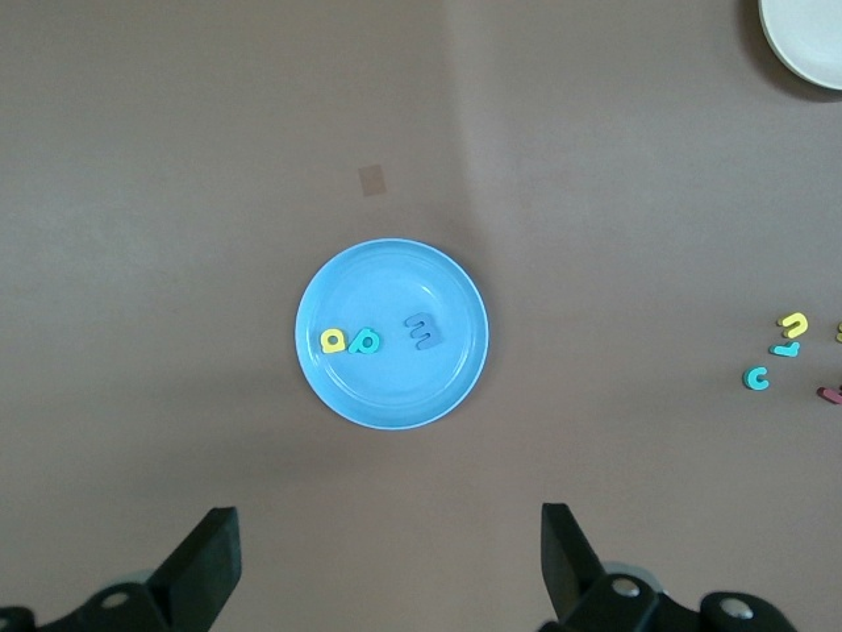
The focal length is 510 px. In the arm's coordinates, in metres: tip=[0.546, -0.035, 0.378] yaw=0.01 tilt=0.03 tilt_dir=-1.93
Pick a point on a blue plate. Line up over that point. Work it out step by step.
Blue plate: pixel (396, 282)
Going straight down, the gripper lands at: (419, 338)
Gap right in the picture ≈ -0.023 m
Gap up in the picture ≈ 0.059 m
Picture right, in the arm's axes = (cos(yaw), sin(yaw)) = (cos(0.01), sin(0.01)) = (1.000, 0.010)
Picture up, in the arm's axes = (-sin(yaw), cos(yaw)) = (-0.010, 1.000)
Move = gap right × picture right + gap up × picture up = -0.023 × (1.000, 0.010) + 0.059 × (-0.010, 1.000) = (-0.024, 0.059) m
Target = tip + move = (0.546, -0.035) + (-0.024, 0.059) = (0.522, 0.024) m
Length of the move = √((-0.024)² + 0.059²) = 0.064 m
Lined up already (within 0.02 m)? 0.064 ≥ 0.02, so no
